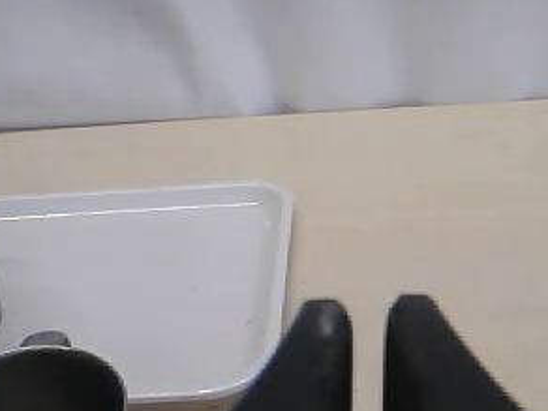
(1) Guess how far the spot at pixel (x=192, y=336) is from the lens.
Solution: Around 49.8 cm.
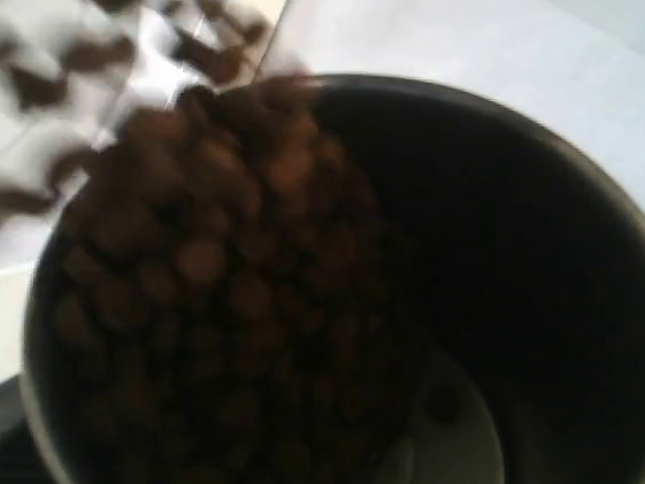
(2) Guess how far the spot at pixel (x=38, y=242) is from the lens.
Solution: Around 41.2 cm.
